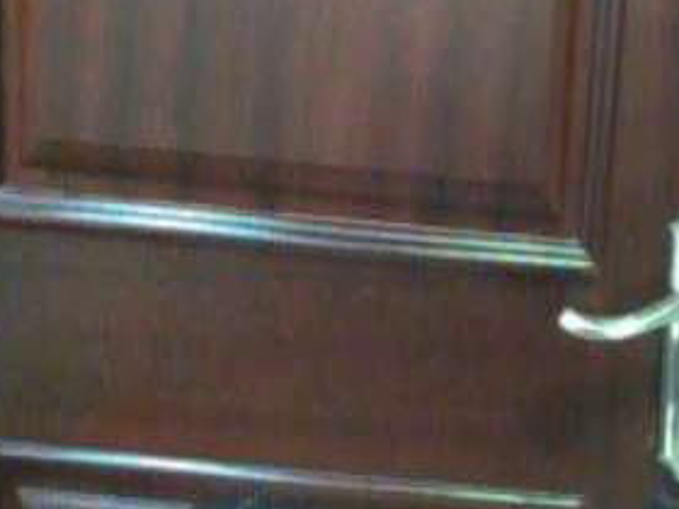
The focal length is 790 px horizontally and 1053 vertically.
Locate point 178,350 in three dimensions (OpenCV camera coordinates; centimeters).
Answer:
(-11.0, 5.0, 55.9)

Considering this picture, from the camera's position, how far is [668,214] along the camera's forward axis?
51.2 centimetres

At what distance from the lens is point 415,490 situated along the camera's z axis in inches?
21.56

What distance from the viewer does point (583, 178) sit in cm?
51.7

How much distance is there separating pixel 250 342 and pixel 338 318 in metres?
0.062

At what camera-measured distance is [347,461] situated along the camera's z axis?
0.552 meters

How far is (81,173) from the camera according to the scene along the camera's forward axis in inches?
21.96

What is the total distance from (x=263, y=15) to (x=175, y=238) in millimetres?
129

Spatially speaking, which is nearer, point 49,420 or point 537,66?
point 537,66

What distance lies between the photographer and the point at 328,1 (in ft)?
1.733

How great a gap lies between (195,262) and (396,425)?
0.163 meters

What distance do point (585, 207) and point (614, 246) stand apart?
2.8 cm

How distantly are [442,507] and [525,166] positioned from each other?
0.188 meters

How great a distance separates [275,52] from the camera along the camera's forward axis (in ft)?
1.756

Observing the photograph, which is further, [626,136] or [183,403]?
[183,403]

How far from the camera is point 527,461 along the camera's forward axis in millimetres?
537

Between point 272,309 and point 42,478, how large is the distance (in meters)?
0.190

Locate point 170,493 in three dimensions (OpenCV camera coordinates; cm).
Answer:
(-11.7, 12.7, 56.8)

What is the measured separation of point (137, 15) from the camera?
0.544 meters

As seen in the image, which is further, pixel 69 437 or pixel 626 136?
pixel 69 437

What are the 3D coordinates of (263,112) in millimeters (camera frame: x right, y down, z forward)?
(-50, -73, 540)
